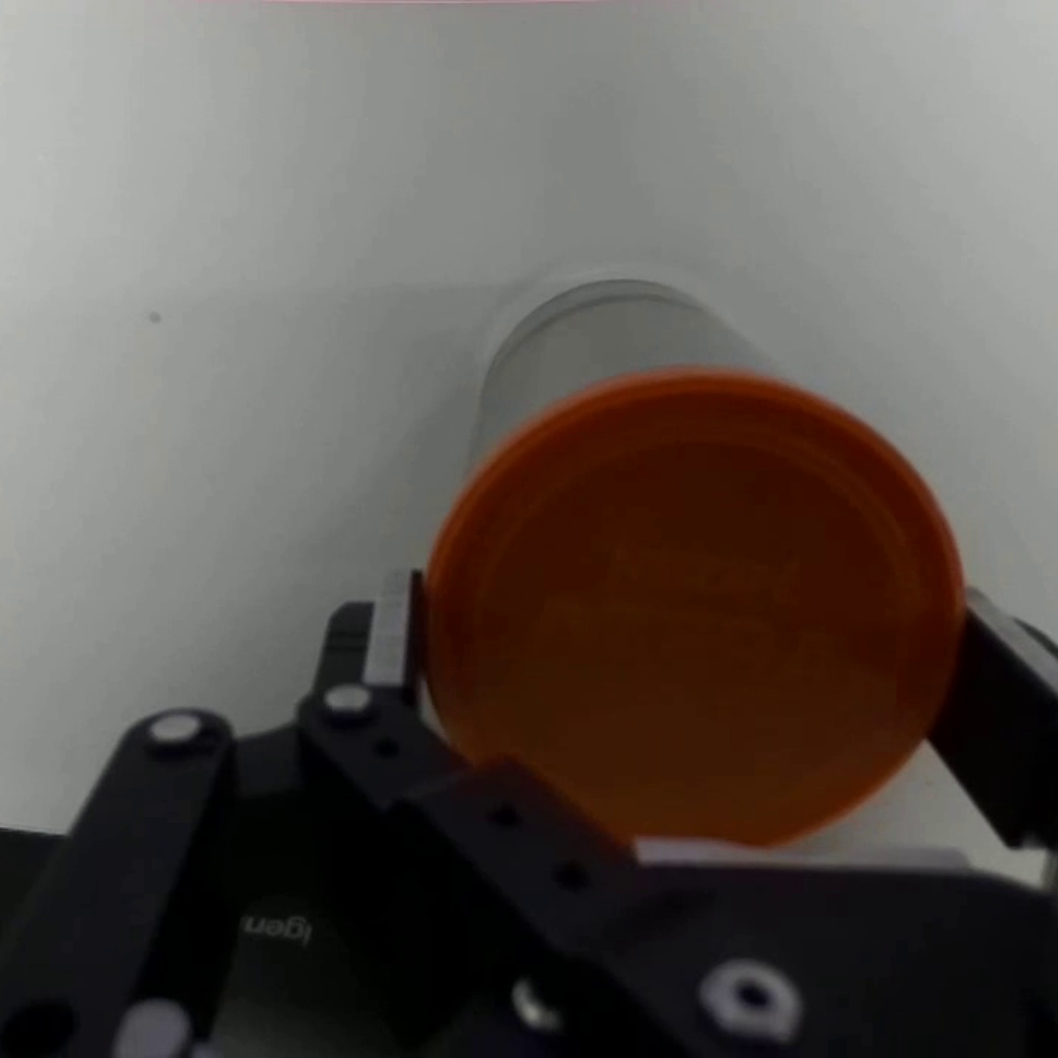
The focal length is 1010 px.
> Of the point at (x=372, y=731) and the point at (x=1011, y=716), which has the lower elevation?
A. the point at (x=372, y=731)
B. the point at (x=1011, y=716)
B.
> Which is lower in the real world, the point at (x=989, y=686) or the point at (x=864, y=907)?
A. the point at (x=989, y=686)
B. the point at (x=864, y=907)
A.
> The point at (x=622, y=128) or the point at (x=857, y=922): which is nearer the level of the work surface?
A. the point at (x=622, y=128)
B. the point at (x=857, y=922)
A.
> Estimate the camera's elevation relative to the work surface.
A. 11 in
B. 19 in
A.
